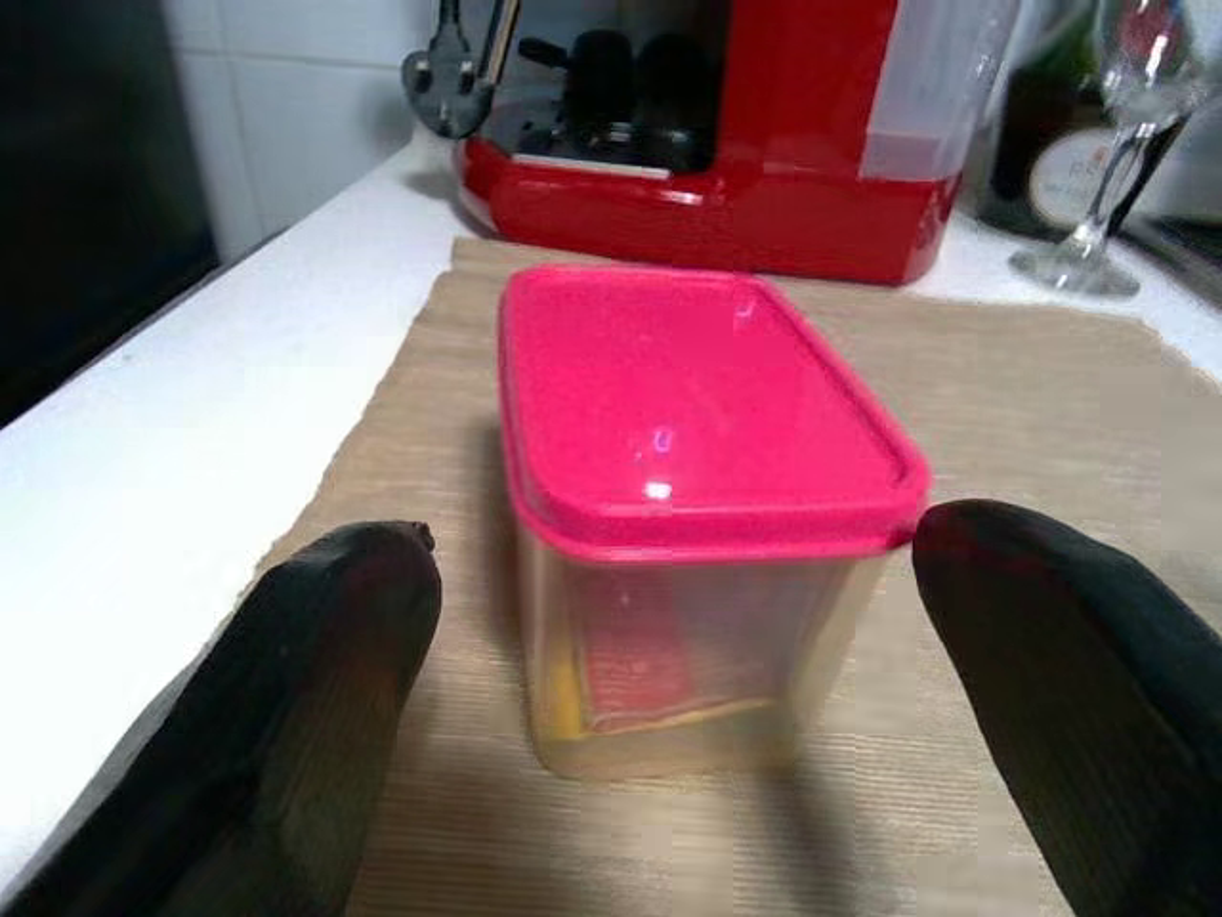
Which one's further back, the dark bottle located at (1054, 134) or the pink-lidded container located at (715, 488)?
Probably the dark bottle.
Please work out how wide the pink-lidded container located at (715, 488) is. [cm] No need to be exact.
Roughly 6 cm.
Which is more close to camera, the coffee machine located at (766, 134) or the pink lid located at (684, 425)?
Pretty sure it's the pink lid.
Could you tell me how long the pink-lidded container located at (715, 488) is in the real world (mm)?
111 mm or so.
